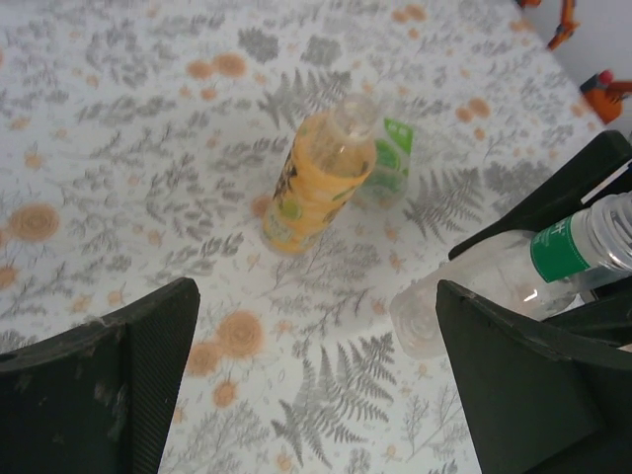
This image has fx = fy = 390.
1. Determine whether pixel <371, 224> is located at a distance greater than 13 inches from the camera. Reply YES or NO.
YES
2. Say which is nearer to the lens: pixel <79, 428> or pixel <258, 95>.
pixel <79, 428>
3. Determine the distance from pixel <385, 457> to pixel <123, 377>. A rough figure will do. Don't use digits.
fourteen inches
